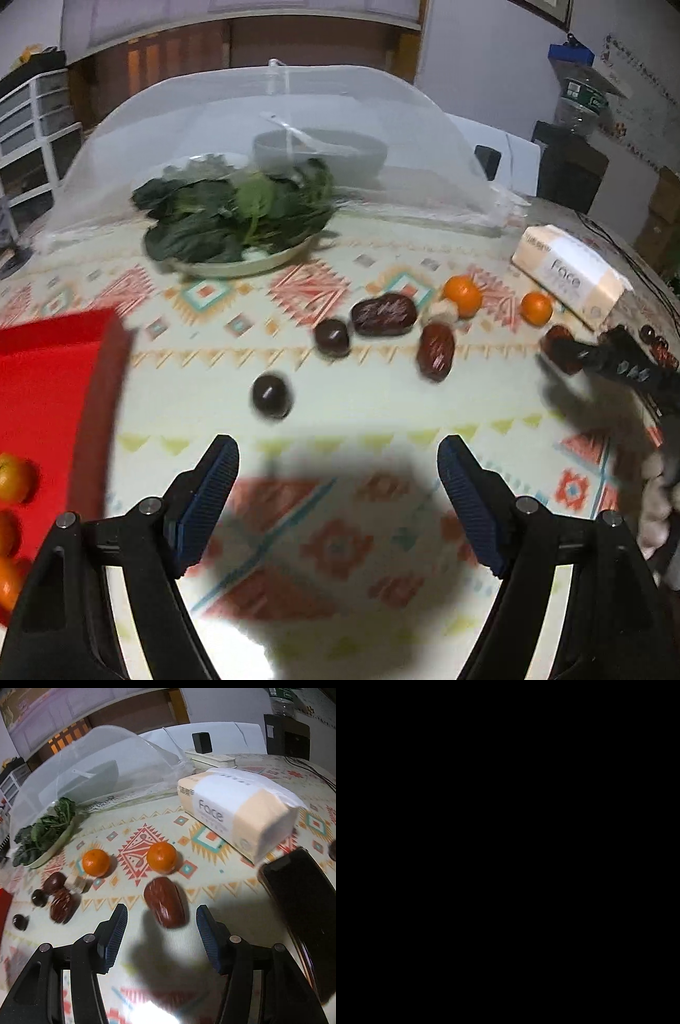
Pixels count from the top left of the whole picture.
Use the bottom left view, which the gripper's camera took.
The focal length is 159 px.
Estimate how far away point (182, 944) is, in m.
0.123
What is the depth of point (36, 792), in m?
0.371
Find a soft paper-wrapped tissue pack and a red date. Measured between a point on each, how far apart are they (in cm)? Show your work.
Soft paper-wrapped tissue pack: at (238, 812), depth: about 12.6 cm
Red date: at (165, 904), depth: about 12.4 cm
Difference across the image: about 10.3 cm
Depth difference = 12.6 - 12.4 = 0.2 cm
Straight-line distance = sqrt(difference across the image^2 + depth difference^2) = sqrt(10.3^2 + 0.2^2) = 10.3 cm
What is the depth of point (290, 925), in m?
0.091
